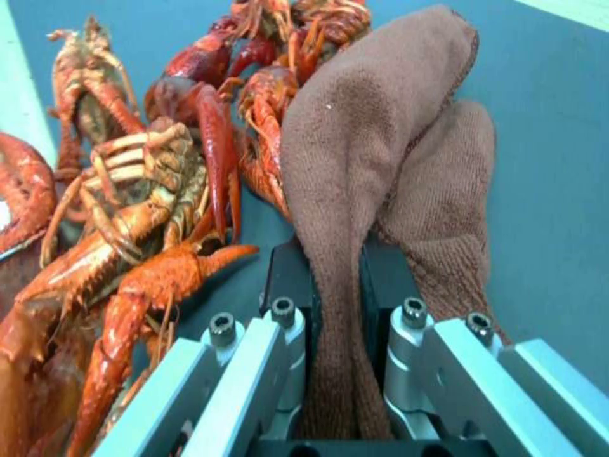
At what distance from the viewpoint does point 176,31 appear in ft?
0.815

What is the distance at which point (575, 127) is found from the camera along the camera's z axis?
0.577 feet

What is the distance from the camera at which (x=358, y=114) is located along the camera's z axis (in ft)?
0.409

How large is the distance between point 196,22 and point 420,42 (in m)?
0.186

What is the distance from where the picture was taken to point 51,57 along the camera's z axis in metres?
0.232

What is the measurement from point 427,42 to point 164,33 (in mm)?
204

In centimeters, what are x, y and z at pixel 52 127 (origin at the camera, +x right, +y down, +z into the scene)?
(-16.1, -4.9, 19.7)

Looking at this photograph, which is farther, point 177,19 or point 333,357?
point 177,19

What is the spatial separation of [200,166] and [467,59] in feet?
0.490

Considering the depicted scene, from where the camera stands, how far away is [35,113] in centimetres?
20.1

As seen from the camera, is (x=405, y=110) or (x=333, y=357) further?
(x=405, y=110)

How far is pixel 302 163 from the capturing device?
0.387 feet

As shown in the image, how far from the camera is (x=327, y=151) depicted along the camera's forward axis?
4.66 inches

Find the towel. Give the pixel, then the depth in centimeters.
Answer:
(374, 145), 12.5 centimeters

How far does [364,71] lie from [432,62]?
48mm

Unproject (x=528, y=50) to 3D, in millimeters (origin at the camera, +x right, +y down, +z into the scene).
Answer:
(163, -98, 224)

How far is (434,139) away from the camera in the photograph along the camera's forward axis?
0.163 meters

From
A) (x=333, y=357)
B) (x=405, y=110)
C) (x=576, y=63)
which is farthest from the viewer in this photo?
(x=576, y=63)
